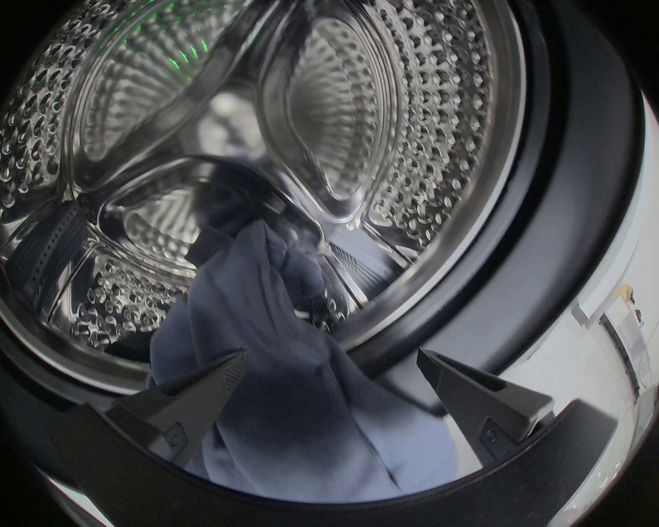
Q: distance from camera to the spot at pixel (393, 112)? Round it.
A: ~0.22 metres.
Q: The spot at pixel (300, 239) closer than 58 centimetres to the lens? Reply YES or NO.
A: YES.
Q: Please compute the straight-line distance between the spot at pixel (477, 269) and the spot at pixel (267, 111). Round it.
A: ~0.25 metres.
